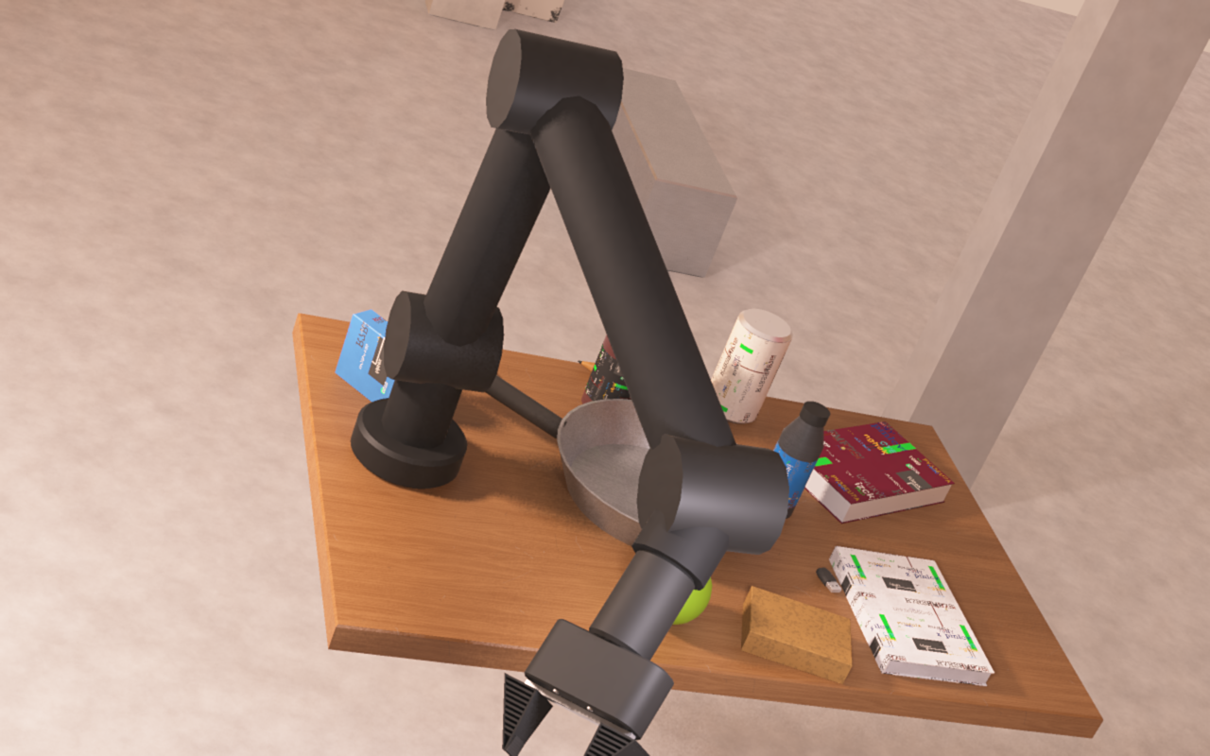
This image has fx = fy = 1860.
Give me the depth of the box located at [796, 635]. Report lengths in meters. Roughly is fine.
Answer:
1.8 meters
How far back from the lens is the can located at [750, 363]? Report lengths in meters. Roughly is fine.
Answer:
2.1 meters
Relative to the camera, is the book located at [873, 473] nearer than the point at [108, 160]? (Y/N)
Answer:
Y
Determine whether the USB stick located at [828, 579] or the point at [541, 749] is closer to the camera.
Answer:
The USB stick located at [828, 579]
